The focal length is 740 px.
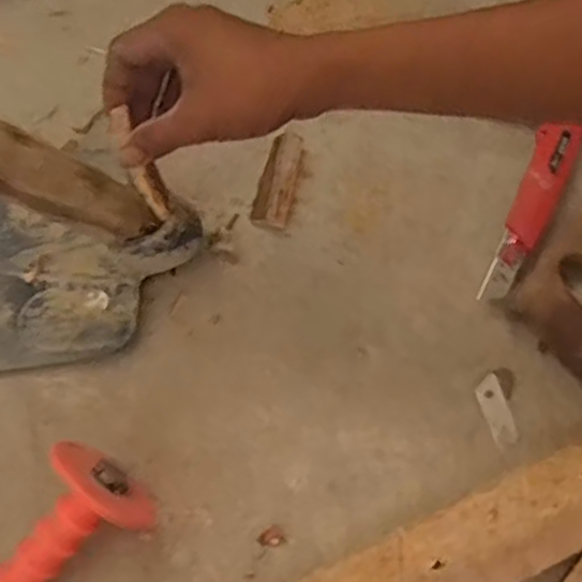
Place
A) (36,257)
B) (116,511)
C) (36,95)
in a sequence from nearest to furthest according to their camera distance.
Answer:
(116,511)
(36,257)
(36,95)

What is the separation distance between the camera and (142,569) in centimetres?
49.9

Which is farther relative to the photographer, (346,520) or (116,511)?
(346,520)

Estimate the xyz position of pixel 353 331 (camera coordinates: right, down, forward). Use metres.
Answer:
(0.046, 0.030, 0.546)

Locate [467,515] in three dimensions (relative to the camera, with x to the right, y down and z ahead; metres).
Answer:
(0.111, 0.140, 0.459)

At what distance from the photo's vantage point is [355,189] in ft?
1.907

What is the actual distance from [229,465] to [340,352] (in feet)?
0.371

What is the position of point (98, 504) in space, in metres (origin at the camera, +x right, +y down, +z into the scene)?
(-0.116, 0.129, 0.449)

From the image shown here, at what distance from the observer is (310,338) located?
544 millimetres

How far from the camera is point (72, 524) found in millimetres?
464

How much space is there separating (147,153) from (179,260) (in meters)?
0.139

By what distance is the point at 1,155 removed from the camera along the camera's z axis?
0.413m

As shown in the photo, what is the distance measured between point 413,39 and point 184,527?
0.347 meters

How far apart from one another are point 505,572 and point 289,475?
153mm

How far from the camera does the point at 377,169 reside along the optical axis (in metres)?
0.582

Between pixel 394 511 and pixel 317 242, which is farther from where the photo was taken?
pixel 317 242

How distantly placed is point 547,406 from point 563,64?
0.268 metres

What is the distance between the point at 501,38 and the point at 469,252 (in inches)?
9.28

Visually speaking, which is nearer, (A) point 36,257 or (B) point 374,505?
(B) point 374,505

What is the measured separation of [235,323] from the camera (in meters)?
0.552

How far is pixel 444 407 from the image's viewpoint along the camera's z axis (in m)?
0.524

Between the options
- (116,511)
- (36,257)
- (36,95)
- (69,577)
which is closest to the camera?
(116,511)

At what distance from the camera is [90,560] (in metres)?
0.505
